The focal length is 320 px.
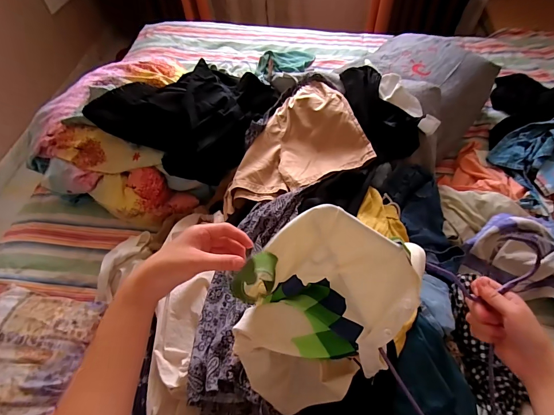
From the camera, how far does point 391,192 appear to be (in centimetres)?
80.3

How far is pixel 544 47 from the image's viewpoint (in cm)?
131.6

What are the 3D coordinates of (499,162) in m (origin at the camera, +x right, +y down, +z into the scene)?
(0.728, -0.146, 1.019)

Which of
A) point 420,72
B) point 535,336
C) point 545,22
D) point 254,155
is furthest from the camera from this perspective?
point 545,22

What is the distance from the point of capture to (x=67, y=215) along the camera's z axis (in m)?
1.033

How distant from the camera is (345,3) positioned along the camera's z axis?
2036 mm

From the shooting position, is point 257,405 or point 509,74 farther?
point 509,74

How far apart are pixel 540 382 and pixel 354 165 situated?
561mm

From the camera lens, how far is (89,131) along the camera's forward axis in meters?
0.942

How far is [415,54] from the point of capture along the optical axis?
1.101 m

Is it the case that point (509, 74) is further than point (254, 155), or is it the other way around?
point (509, 74)

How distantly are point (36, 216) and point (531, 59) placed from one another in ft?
6.325

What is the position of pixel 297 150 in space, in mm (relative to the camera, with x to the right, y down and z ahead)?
(57, -160, 897)

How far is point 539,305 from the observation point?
31.59 inches

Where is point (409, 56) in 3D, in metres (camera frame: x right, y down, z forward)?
(0.464, -0.527, 1.099)

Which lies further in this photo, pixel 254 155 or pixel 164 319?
pixel 254 155

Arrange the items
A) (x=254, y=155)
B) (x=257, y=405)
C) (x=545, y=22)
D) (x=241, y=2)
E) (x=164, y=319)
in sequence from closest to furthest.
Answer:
(x=257, y=405) → (x=164, y=319) → (x=254, y=155) → (x=545, y=22) → (x=241, y=2)

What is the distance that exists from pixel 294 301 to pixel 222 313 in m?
0.272

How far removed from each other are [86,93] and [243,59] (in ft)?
2.168

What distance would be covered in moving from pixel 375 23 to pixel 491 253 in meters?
1.567

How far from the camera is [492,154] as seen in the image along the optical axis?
104.3cm

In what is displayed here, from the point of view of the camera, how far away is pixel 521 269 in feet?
2.569

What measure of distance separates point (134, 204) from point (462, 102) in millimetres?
1053
